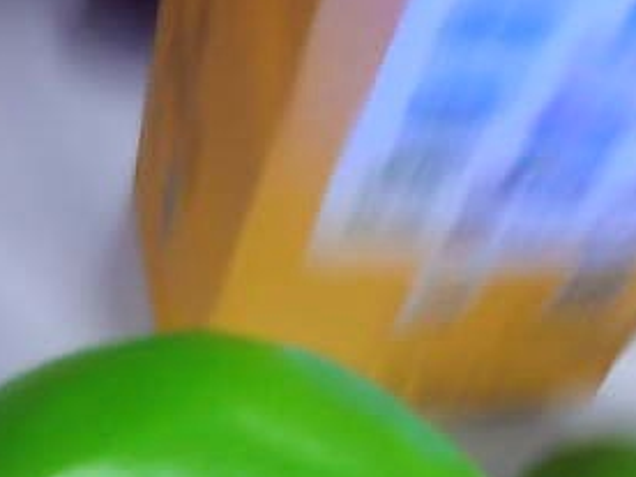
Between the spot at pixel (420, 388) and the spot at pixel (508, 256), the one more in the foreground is the spot at pixel (508, 256).
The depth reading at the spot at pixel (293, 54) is 17cm.
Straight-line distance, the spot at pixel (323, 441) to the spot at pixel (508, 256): 16cm.
